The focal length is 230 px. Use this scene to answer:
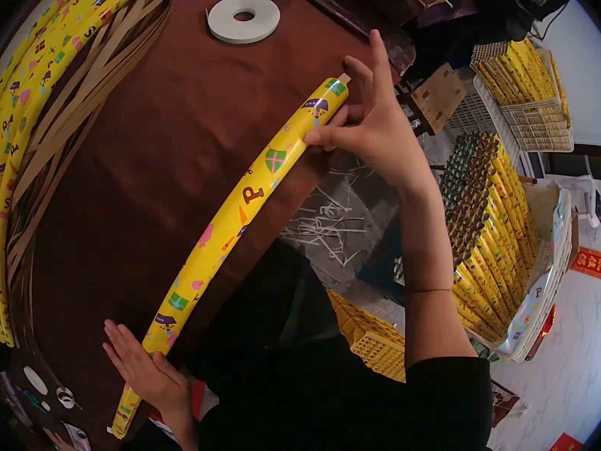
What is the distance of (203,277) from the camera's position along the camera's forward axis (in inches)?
7.81

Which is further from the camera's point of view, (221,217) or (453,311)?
(453,311)

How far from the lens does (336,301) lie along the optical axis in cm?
104.7

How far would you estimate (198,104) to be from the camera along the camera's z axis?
19.9 cm

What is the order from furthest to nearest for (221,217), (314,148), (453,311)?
(453,311)
(314,148)
(221,217)

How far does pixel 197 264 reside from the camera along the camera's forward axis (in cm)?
19.2

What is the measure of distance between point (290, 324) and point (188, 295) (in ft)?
0.698

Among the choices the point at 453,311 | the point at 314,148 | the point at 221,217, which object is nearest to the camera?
the point at 221,217

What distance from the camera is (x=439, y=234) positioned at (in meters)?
0.226

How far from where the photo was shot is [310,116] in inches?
7.69

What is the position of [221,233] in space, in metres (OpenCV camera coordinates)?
(-0.070, 0.007, 0.196)

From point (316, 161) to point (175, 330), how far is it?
234 millimetres

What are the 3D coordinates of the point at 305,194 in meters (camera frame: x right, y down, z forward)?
(0.005, -0.033, 0.239)

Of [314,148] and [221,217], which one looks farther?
[314,148]

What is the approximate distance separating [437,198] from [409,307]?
0.591 ft

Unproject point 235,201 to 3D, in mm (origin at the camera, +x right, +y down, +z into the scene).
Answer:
(-56, -20, 194)

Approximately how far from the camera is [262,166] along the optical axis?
0.641 feet

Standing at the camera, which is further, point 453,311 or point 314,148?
point 453,311

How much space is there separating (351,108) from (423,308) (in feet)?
0.895

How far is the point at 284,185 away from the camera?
0.225 metres

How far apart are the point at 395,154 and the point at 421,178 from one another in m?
0.035

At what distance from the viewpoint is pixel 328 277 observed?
113.6 cm

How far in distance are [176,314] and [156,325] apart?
0.031m
